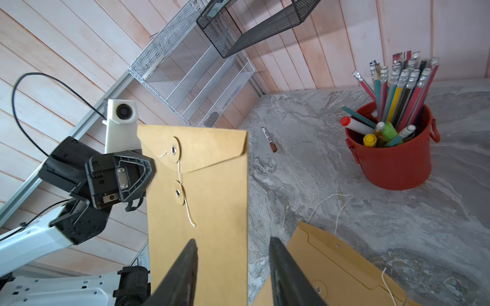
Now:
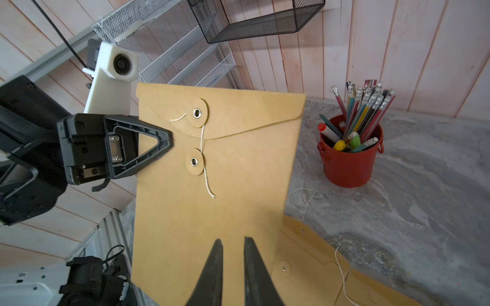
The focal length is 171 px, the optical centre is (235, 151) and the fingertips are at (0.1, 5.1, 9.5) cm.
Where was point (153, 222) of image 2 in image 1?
[160, 244]
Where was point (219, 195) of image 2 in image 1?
[198, 224]
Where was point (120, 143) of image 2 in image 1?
[126, 173]
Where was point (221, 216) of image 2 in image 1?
[202, 243]
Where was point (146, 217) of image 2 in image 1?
[156, 239]
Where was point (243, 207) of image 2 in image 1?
[215, 237]
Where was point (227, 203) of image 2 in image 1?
[204, 232]
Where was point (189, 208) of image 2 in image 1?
[181, 234]
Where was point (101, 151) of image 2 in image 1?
[114, 181]
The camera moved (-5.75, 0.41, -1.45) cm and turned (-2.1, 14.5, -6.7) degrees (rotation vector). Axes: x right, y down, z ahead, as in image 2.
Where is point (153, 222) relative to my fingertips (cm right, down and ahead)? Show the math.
Same point in image 1: (160, 244)
Lens distortion: small
Without the rotation = (160, 244) rotated by (2.1, -14.5, 6.7) degrees = (90, 238)
Shift in x = 90 - 153 = -63 px
Pixels from centre = 90 - 235 = -145 px
Depth = (focal length · move right - pixels from centre · move ahead) / shift = (171 · (-5.75) - (-145) · (-1.45)) / (-63) = (-983.25 - 210.25) / (-63) = -1193.5 / (-63) = 18.9 cm
Right of the camera ≈ -9.0 cm
Down from the camera ≈ 7.4 cm
From the fingertips = (right, down, depth) - fingertips = (-9.0, 7.4, 18.9) - (0.1, 5.1, 9.5) = (-9.1, 2.3, 9.4) cm
Between the fingers? no
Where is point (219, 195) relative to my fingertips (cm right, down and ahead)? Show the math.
Same point in image 1: (198, 224)
Lens distortion: small
Without the rotation = (198, 224) rotated by (2.1, -14.5, 6.7) degrees = (141, 216)
Shift in x = 141 - 219 = -78 px
Pixels from centre = 141 - 235 = -94 px
Depth = (focal length · move right - pixels from centre · move ahead) / shift = (171 · (-5.75) - (-94) · (-1.45)) / (-78) = (-983.25 - 136.3) / (-78) = -1119.55 / (-78) = 14.4 cm
Right of the camera ≈ -1.3 cm
Down from the camera ≈ 3.5 cm
From the fingertips = (right, down, depth) - fingertips = (-1.3, 3.5, 14.4) - (0.1, 5.1, 9.5) = (-1.4, -1.6, 4.9) cm
Between the fingers? no
